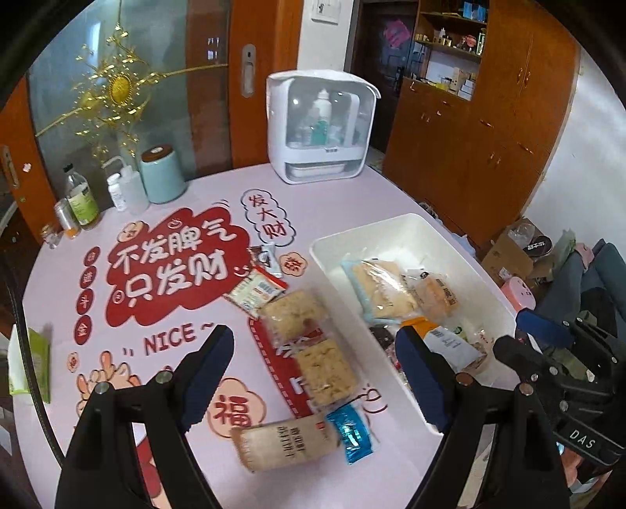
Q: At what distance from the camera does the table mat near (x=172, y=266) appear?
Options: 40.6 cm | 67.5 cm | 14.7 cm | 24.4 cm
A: 40.6 cm
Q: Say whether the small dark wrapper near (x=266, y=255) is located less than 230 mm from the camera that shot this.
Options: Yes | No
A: No
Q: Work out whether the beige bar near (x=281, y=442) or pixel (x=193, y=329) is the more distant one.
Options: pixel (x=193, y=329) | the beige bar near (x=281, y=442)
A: pixel (x=193, y=329)
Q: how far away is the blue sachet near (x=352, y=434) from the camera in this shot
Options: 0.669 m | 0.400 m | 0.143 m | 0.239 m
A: 0.239 m
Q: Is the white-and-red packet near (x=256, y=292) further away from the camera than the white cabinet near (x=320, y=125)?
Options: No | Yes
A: No
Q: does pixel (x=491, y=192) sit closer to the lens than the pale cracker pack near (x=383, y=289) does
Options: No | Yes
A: No
